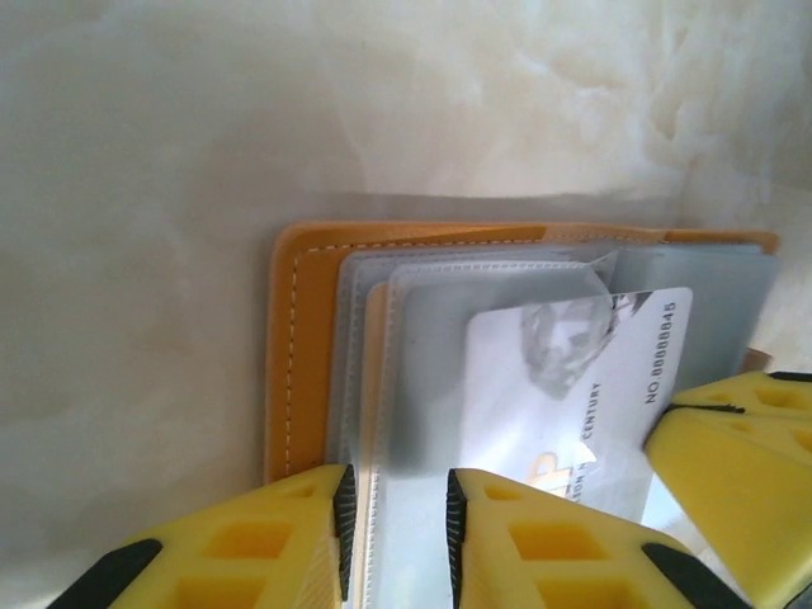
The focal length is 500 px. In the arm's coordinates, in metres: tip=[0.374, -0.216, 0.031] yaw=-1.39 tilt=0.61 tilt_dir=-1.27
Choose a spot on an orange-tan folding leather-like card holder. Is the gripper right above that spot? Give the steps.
Orange-tan folding leather-like card holder: pixel (311, 250)
Spot straight below the gripper: (393, 482)
Offset right in the image ≈ -0.010 m
Offset up in the image ≈ 0.046 m
Image right, in the arm's axes = (cos(yaw), sin(yaw)) = (cos(-1.39), sin(-1.39)) = (0.180, -0.984)
Image up, in the arm's axes = (-sin(yaw), cos(yaw)) = (0.984, 0.180)
Move = offset right × image right + offset up × image up = -0.010 × (0.180, -0.984) + 0.046 × (0.984, 0.180) = (0.043, 0.018) m
Goal = tip + move = (0.374, -0.216) + (0.043, 0.018) = (0.417, -0.198) m
Length of the move = √(0.043² + 0.018²) = 0.047 m
Lined up (within 0.02 m)? 0.047 ≥ 0.02, so no
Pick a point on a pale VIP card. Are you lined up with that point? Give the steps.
Pale VIP card: pixel (571, 379)
Spot straight below the gripper: (393, 482)
Offset right in the image ≈ 0.041 m
Offset up in the image ≈ 0.012 m
Image right, in the arm's axes = (cos(yaw), sin(yaw)) = (cos(-1.39), sin(-1.39)) = (0.180, -0.984)
Image up, in the arm's axes = (-sin(yaw), cos(yaw)) = (0.984, 0.180)
Move = offset right × image right + offset up × image up = 0.041 × (0.180, -0.984) + 0.012 × (0.984, 0.180) = (0.019, -0.038) m
Goal = tip + move = (0.374, -0.216) + (0.019, -0.038) = (0.393, -0.254) m
Length of the move = √(0.019² + (-0.038)²) = 0.042 m
Lined up (within 0.02 m)? 0.042 ≥ 0.02, so no
